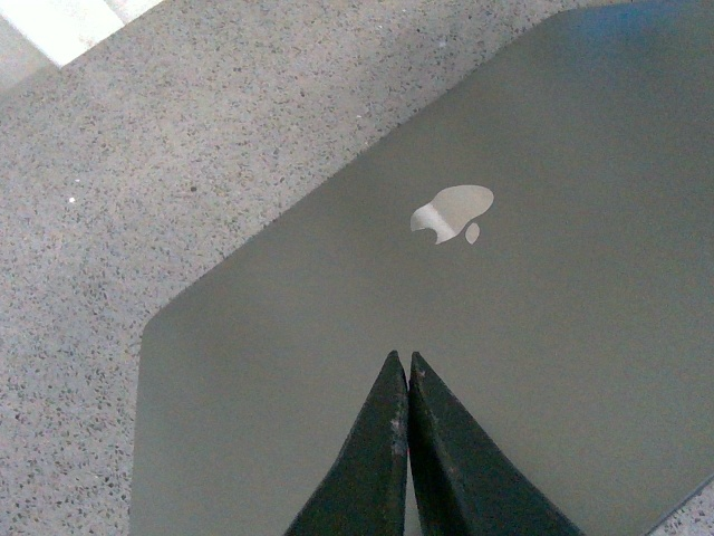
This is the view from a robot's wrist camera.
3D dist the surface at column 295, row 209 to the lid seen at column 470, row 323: 117 millimeters.
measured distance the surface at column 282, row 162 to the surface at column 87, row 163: 140 millimeters.
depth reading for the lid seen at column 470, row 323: 211 millimeters.
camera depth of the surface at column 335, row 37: 298 millimeters.
